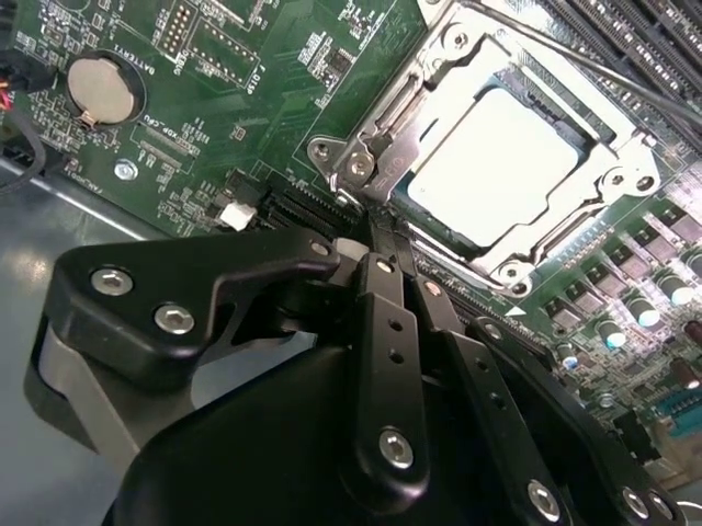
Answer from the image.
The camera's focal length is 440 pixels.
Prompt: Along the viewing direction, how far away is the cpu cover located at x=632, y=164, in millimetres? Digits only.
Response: 139

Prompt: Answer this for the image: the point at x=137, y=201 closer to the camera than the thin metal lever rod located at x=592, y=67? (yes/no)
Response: no

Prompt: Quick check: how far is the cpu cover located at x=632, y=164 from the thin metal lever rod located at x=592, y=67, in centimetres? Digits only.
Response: 3.5

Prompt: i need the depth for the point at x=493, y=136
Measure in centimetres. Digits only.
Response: 13.2

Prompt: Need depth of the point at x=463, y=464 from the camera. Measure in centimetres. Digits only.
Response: 7.3

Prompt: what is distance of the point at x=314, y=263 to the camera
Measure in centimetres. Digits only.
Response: 10.5

